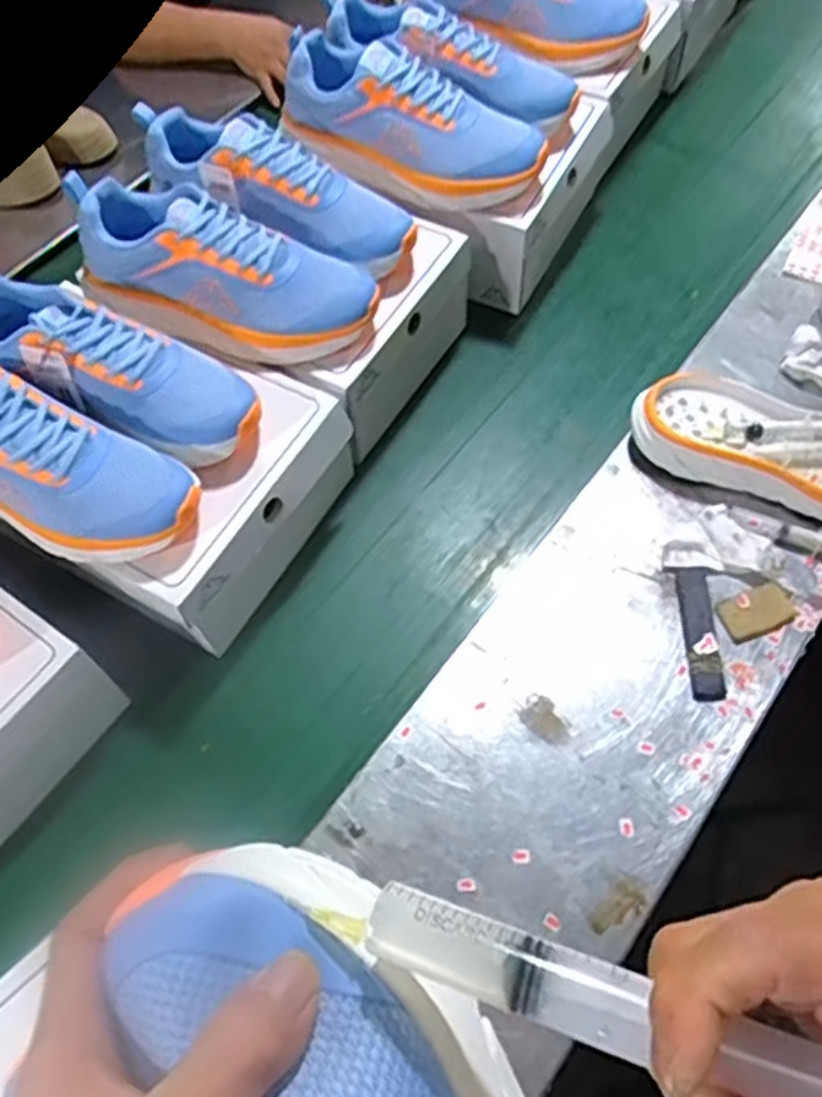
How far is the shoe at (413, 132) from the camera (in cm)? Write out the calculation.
Edges: (292, 46), (530, 185)
Actual size across the view ≈ 29.1 cm
Size in pixels = √((530 − 292)² + (185 − 46)²) = 276 px
Focal length ≈ 810 px
Depth = focal length × actual size ÷ size in pixels = 810 × 29.1 ÷ 276 = 85.4 cm
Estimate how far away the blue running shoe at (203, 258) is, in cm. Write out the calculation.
Edges: (64, 186), (363, 335)
Actual size across the view ≈ 30.8 cm
Size in pixels = √((363 − 64)² + (335 − 186)²) = 334 px
Depth = focal length × actual size ÷ size in pixels = 810 × 30.8 ÷ 334 = 74.7 cm
